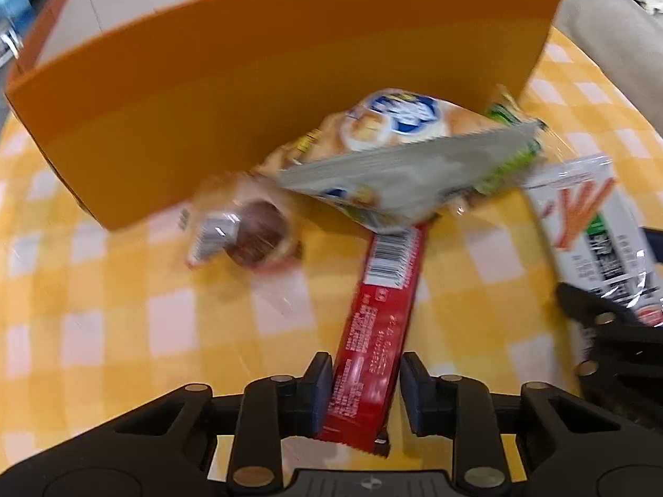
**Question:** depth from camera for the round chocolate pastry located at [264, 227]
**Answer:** 168 mm

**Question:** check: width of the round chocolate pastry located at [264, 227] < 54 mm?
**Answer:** Yep

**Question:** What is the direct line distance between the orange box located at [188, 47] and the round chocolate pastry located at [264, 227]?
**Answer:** 86 mm

